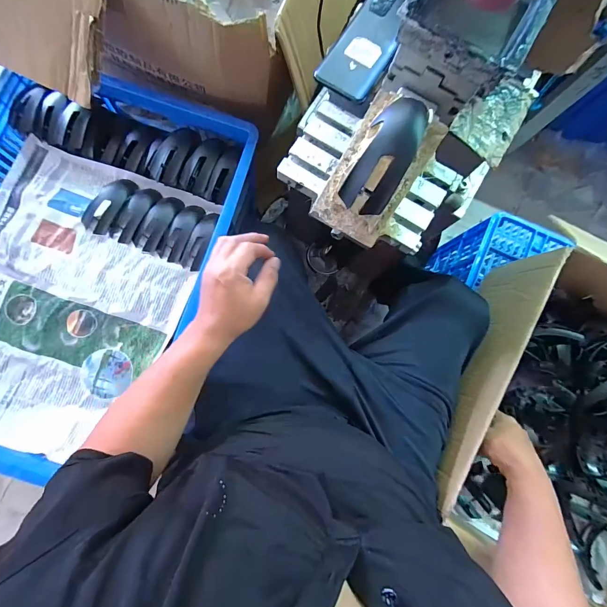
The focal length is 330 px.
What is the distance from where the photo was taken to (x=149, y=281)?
0.58 meters

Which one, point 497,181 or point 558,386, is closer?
point 558,386

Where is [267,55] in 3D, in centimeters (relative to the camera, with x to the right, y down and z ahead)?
(-5.7, -37.2, 48.1)

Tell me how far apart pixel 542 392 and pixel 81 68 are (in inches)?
36.39

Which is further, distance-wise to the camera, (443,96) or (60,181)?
(60,181)

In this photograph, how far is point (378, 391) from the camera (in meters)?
0.53

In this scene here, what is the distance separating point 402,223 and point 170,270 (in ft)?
1.32

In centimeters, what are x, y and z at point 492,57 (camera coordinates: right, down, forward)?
(17.6, -23.3, 32.0)

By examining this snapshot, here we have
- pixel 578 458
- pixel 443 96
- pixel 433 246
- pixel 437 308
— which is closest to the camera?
pixel 443 96

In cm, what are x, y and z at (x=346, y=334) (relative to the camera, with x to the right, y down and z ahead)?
(13.2, 9.8, 107.9)

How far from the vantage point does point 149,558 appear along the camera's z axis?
200 mm

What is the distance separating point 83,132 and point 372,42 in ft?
1.65

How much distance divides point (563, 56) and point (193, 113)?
1.854ft

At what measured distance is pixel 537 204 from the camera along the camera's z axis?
1275mm

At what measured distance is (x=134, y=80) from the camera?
59.2 cm

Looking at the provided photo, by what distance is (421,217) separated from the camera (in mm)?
420

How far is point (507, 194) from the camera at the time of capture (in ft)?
4.35

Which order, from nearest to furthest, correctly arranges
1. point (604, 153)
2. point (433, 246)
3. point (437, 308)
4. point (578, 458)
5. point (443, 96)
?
1. point (443, 96)
2. point (437, 308)
3. point (578, 458)
4. point (433, 246)
5. point (604, 153)

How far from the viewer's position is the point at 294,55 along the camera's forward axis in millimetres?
490

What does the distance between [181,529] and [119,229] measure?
20.38 inches

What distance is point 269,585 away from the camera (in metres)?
0.21

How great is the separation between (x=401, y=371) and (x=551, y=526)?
0.25 meters

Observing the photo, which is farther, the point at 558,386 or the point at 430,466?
the point at 558,386
